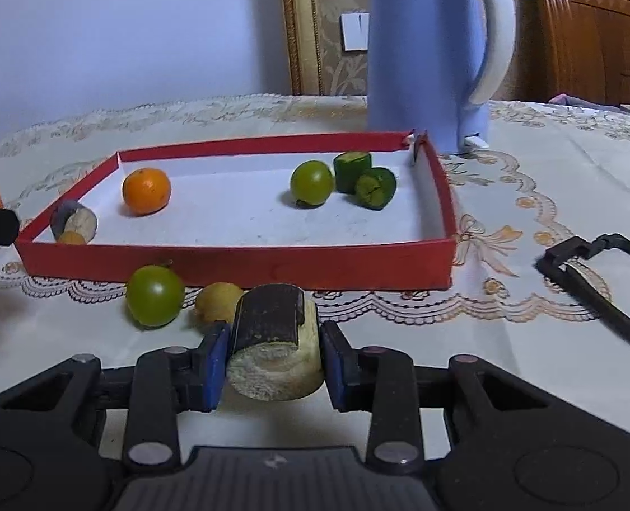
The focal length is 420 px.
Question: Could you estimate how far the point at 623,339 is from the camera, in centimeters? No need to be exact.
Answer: 19 centimeters.

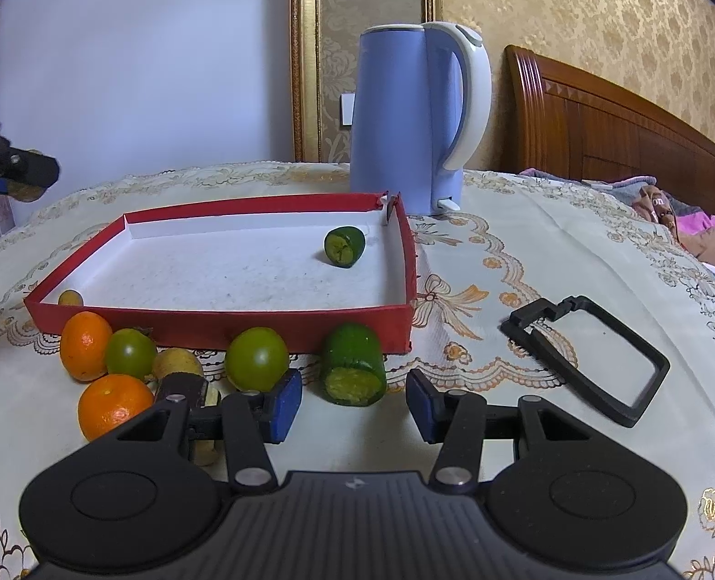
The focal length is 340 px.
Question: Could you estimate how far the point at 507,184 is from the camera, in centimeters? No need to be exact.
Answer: 54 centimeters.

